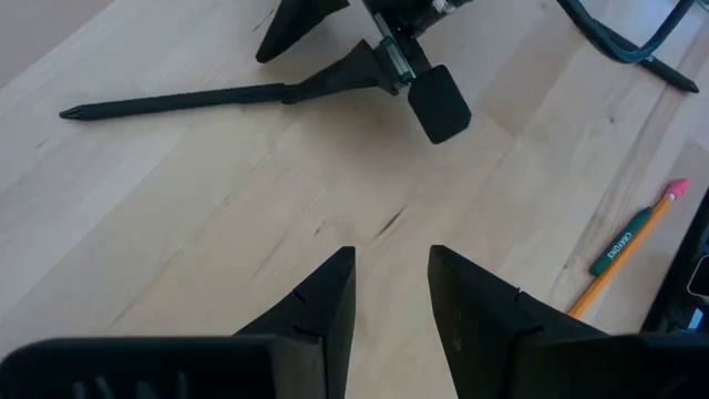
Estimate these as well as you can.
- How much is the distance from the point at [349, 71] to the point at [57, 258] in cm?
- Estimated: 21cm.
- what's the real distance the point at [341, 28] to the point at [98, 120]
Report lengths in cm.
- About 18cm.
- Would the point at [341, 28] be farther from the viewpoint than the point at [98, 120]?
- yes
- I'd like the distance from the camera to the point at [398, 161]. Report lengths in cm.
- 27cm from the camera.
- How far does the camera sit from the point at [349, 71] in cm?
- I'd estimate 22cm.
- dist the point at [398, 161] to the point at [295, 208] in cm?
- Roughly 8cm in a straight line.
